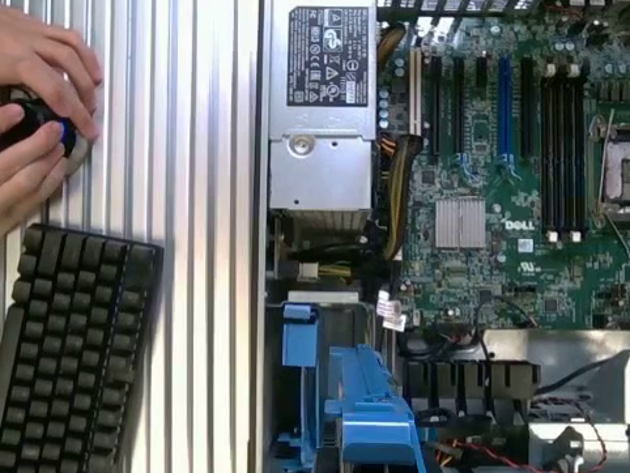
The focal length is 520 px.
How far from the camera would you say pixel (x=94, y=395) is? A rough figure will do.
Roughly 444 mm.
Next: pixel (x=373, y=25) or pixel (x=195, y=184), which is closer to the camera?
Pixel (x=373, y=25).
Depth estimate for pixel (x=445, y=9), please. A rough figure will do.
Roughly 467 mm.
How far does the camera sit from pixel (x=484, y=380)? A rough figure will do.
Roughly 369 mm.
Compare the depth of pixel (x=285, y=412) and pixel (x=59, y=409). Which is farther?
Pixel (x=59, y=409).
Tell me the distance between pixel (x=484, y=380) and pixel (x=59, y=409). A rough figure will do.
Roughly 356 mm.
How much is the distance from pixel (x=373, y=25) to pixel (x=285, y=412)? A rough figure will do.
Roughly 259 mm.
